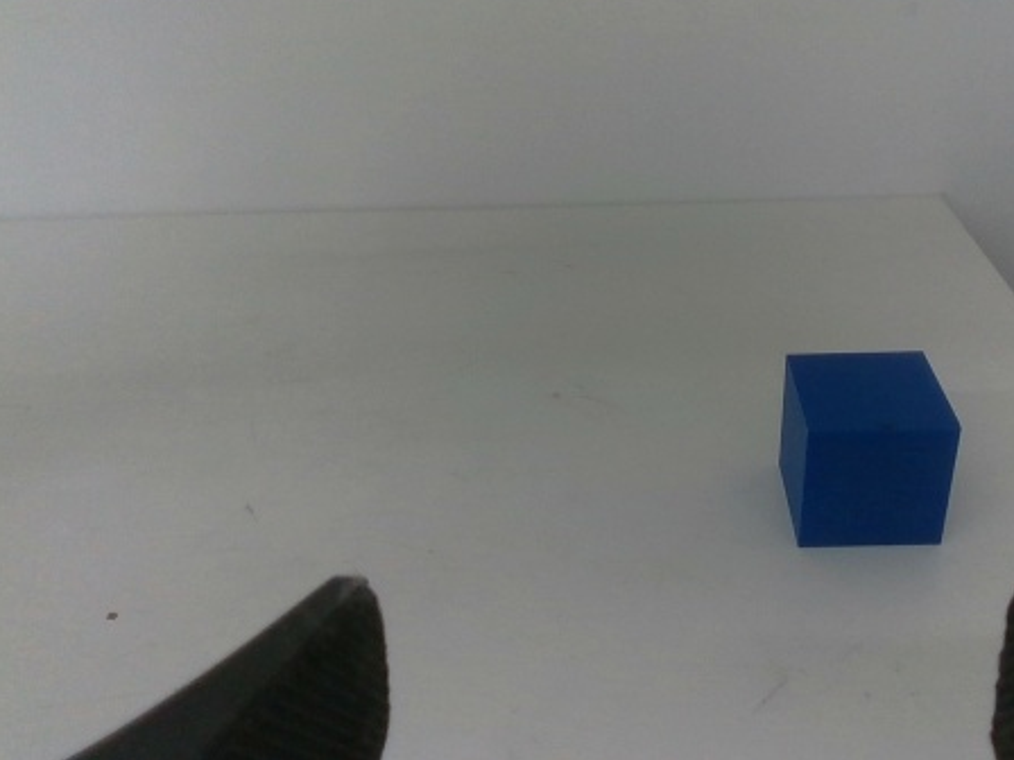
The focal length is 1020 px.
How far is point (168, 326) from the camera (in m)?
0.508
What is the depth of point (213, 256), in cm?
57.6
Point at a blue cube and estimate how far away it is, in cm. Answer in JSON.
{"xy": [868, 448], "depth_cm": 34.2}
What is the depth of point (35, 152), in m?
0.616
